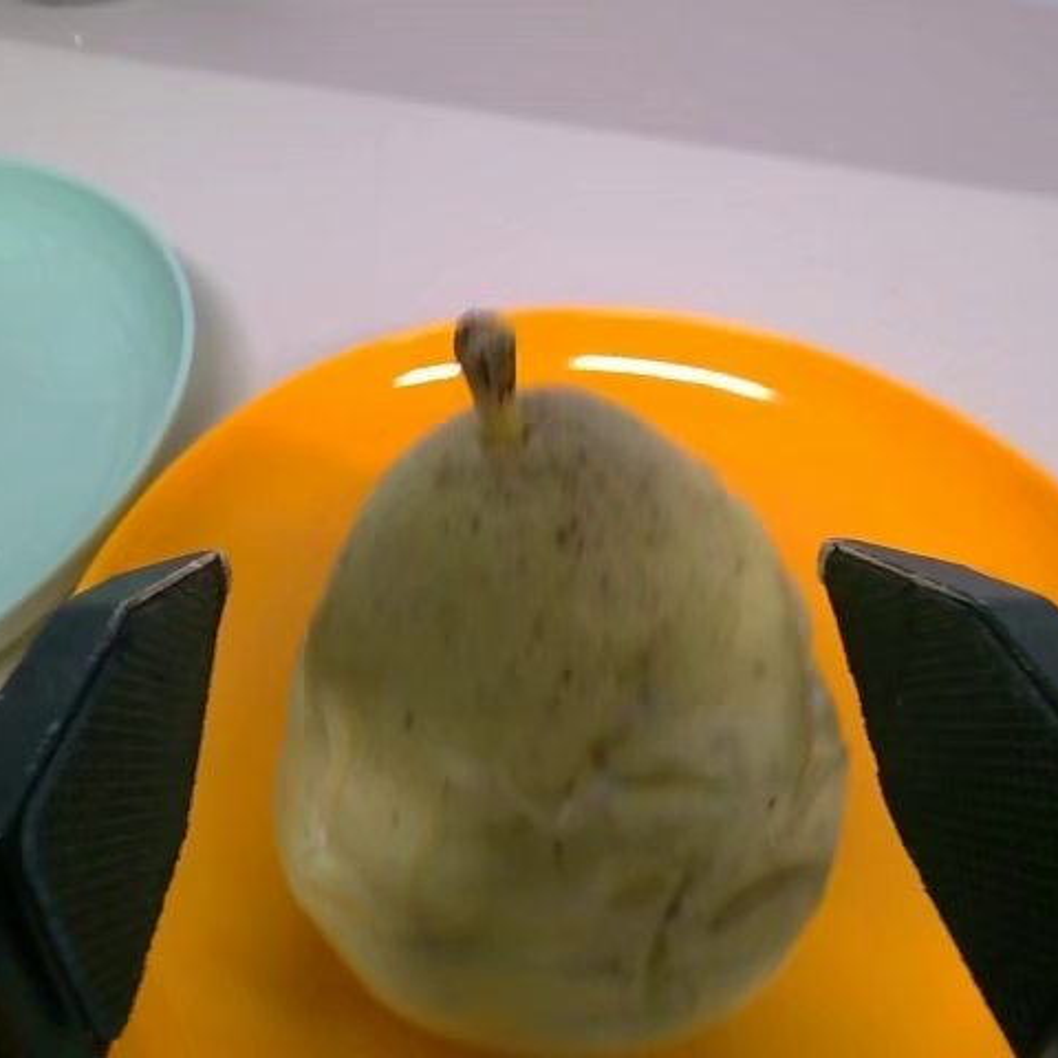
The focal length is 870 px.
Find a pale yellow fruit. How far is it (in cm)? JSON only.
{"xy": [569, 704], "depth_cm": 8.5}
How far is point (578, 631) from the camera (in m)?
0.085
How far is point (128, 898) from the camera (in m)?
0.071
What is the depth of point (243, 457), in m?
0.181
